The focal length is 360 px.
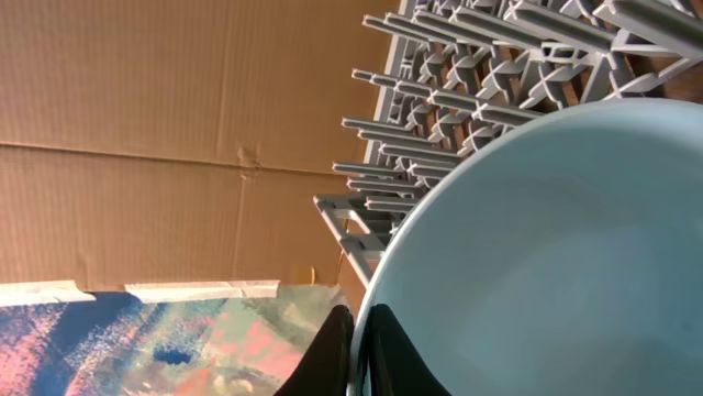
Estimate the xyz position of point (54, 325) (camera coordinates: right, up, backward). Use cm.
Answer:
(-43.9, -18.5, -51.6)

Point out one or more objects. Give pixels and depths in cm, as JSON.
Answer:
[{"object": "light-blue bowl", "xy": [549, 253], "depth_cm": 12.1}]

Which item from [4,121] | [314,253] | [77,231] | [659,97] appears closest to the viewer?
[659,97]

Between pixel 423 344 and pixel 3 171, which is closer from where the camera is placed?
pixel 423 344

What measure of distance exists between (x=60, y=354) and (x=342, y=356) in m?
0.684

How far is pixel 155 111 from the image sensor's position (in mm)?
434

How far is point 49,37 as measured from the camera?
37.3cm

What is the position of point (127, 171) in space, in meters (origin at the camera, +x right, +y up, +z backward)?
(-0.288, 0.035, -0.451)

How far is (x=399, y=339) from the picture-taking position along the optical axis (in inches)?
2.79

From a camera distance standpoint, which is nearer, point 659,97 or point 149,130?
point 659,97

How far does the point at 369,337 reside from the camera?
0.247 ft

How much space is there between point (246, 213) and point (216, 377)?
1.168ft

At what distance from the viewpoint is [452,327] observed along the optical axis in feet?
0.395

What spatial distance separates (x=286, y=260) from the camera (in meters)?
0.588

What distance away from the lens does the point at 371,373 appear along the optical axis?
0.060 metres

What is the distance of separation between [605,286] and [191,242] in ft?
1.690

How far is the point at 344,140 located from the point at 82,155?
33.3cm

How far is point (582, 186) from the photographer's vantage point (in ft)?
0.360
